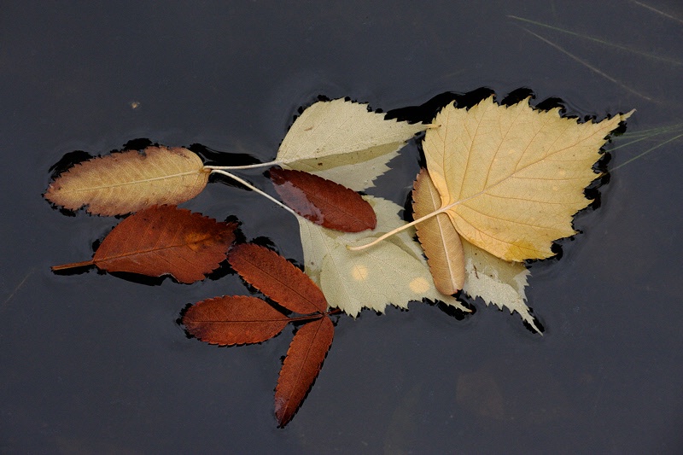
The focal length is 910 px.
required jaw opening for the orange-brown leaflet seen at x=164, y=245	2 cm.
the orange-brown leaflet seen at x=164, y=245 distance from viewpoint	25 cm.
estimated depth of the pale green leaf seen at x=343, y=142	25 cm.
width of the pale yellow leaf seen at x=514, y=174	5 cm.
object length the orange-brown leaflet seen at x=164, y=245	5 cm.
